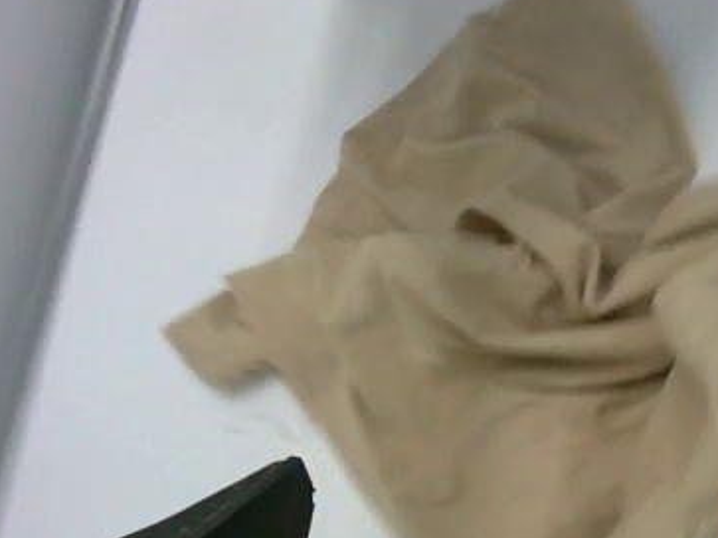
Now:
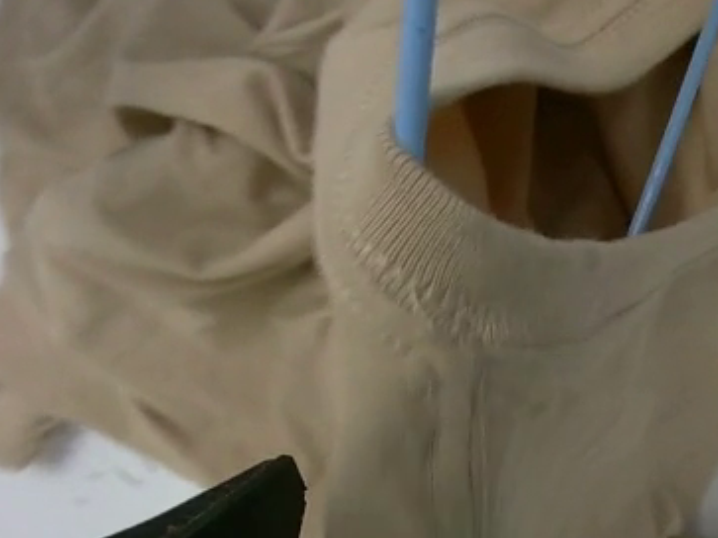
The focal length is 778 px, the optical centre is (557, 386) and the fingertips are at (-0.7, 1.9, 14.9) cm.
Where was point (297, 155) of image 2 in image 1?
[588, 302]
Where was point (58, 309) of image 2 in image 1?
[342, 302]
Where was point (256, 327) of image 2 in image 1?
[471, 381]
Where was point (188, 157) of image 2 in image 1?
[515, 266]
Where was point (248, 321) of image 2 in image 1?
[468, 375]
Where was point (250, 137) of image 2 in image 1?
[563, 276]
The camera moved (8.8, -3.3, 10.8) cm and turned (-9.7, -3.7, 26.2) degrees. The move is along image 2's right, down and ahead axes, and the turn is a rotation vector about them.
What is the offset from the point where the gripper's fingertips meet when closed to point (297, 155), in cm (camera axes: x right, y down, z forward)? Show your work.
Same point in image 1: (588, 302)
Lens distortion: small
Without the rotation = (588, 302) rotated by (9.7, 3.7, -26.2) degrees = (566, 152)
Parallax in x = 566 − 297 = 269 px
Pixels from centre = 566 − 557 = 9 px
Depth = (focal length × move right − pixels from centre × move ahead) ÷ parallax = (778 × 8.8 − 9 × 10.8) ÷ 269 = (6846.4 − 97.2) ÷ 269 = 6749.2 ÷ 269 = 25.1 cm
Right of the camera = (x − centre x) × depth ÷ focal length = (297 − 557) × 25.1 ÷ 778 = -8.4 cm
Down from the camera = (y − centre y) × depth ÷ focal length = (155 − 386) × 25.1 ÷ 778 = -7.5 cm
From the fingertips = (right, down, depth) − fingertips = (-8.4, -7.5, 25.1) − (-0.7, 1.9, 14.9) = (-7.7, -9.4, 10.2) cm
Would the fingertips close on that exact spot? no
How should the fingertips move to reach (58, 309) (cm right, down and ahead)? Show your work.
Same point in image 1: (342, 302)
Lens distortion: small
Without the rotation = (342, 302) rotated by (9.7, 3.7, -26.2) degrees = (345, 267)
Parallax in x = 345 − 58 = 287 px
Pixels from centre = 345 − 557 = -212 px
Depth = (focal length × move right − pixels from centre × move ahead) ÷ parallax = (778 × 8.8 − (-212) × 10.8) ÷ 287 = (6846.4 − (-2289.6)) ÷ 287 = 9136 ÷ 287 = 31.8 cm
Right of the camera ≈ -20.7 cm
Down from the camera ≈ -3.2 cm
From the fingertips = (right, down, depth) − fingertips = (-20.7, -3.2, 31.8) − (-0.7, 1.9, 14.9) = (-20.0, -5.1, 16.9) cm
Would the fingertips close on that exact spot? no
